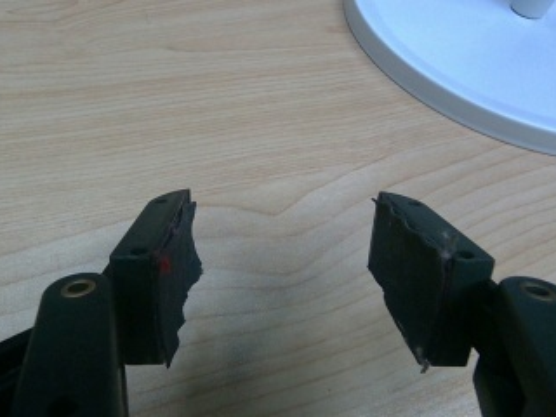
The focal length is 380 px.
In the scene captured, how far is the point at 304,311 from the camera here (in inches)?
5.11

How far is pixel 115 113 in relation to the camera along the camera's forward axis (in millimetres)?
165

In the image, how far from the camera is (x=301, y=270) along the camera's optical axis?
137 mm

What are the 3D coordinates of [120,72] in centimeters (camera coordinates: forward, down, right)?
(17.9, -6.7, -7.7)

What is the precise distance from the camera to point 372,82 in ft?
0.646

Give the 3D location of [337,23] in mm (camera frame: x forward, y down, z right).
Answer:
(222, -108, 34)

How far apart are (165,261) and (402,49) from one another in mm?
173

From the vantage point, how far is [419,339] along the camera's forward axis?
8.2 cm

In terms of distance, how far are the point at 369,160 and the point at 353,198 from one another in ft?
0.075

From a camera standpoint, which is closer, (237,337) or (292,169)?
(237,337)

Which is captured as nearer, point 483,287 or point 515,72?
point 483,287

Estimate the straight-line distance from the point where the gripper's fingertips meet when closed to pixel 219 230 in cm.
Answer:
3.6

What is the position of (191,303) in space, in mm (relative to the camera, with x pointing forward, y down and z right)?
(126, 32, -29)

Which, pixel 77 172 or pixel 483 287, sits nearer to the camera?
pixel 483 287

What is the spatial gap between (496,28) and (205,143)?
17.6cm

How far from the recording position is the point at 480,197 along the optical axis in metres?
0.166

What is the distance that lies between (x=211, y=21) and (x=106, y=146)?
10.1 cm

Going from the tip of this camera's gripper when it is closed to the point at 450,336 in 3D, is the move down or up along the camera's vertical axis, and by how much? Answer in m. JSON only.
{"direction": "down", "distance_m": 0.018}

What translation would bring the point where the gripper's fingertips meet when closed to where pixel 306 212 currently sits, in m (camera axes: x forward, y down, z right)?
(0.037, -0.006, 0.010)

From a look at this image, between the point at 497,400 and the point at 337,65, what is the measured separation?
6.81 inches

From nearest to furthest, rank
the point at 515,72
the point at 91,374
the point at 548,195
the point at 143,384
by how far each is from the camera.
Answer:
1. the point at 91,374
2. the point at 143,384
3. the point at 548,195
4. the point at 515,72

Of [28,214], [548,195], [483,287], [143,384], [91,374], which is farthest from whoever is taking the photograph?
[548,195]

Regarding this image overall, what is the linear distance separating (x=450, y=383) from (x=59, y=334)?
11.8 cm

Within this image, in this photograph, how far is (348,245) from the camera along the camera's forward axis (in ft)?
0.477

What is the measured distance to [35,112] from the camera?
0.523 feet

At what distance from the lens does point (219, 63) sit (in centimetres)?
19.1

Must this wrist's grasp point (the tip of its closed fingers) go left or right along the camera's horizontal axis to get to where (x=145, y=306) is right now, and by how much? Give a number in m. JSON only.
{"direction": "left", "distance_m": 0.026}
